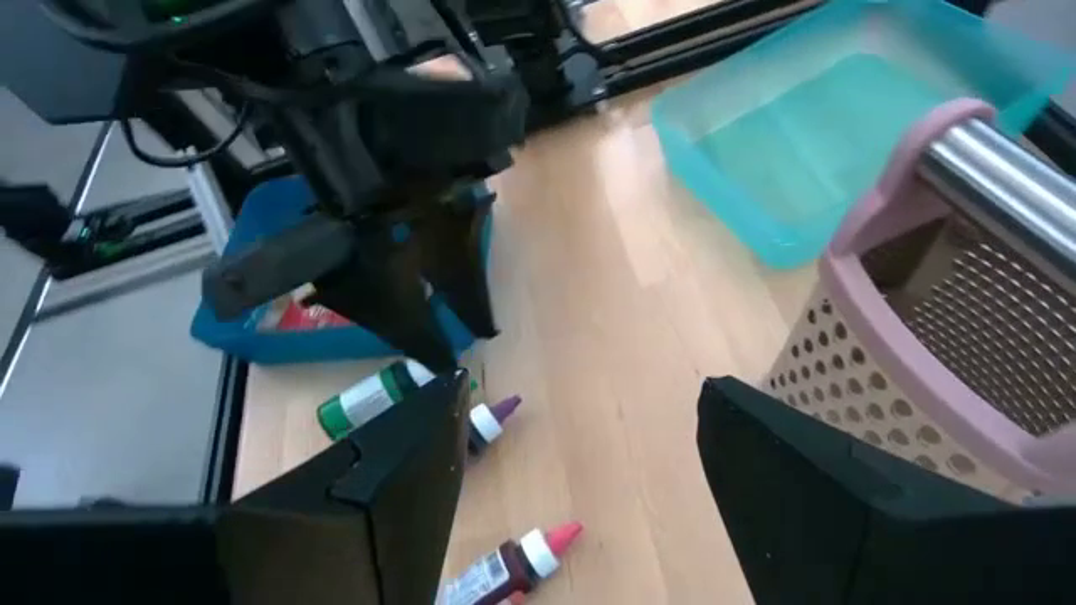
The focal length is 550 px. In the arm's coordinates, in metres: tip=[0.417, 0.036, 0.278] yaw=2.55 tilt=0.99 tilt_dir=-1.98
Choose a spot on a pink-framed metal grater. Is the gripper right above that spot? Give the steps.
Pink-framed metal grater: at (942, 320)
Spot straight below the gripper: (677, 580)
Offset right in the picture ≈ 0.165 m
Offset up in the picture ≈ 0.112 m
Picture right, in the arm's axes = (cos(yaw), sin(yaw)) = (cos(2.55), sin(2.55)) = (-0.830, 0.558)
Picture up, in the arm's axes = (-sin(yaw), cos(yaw)) = (-0.558, -0.830)
Move = offset right · picture right + offset up · picture up = 0.165 · (-0.830, 0.558) + 0.112 · (-0.558, -0.830) = (-0.199, -0.001) m
New position = tip + move = (0.417, 0.036) + (-0.199, -0.001) = (0.218, 0.035) m
Distance to move = √((-0.199)² + (-0.001)²) = 0.199 m
Lined up (within 0.02 m)? 0.199 ≥ 0.02, so no
